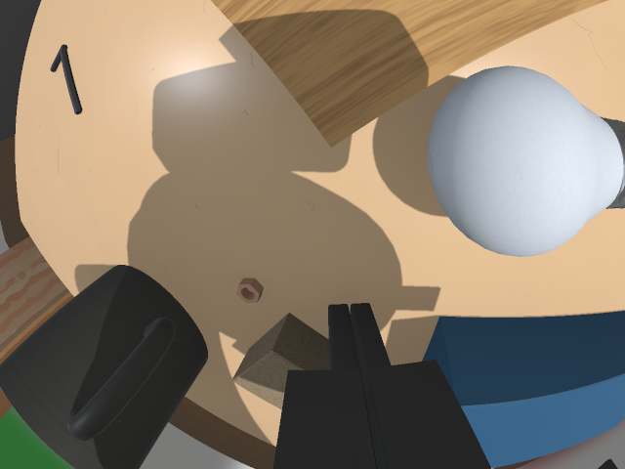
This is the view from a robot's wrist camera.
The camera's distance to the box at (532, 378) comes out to 58 mm.
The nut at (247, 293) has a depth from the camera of 109 mm.
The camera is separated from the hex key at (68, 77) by 81 mm.
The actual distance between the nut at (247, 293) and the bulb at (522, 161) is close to 106 mm.
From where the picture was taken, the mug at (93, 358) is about 76 mm away.
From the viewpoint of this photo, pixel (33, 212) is 150 mm away.
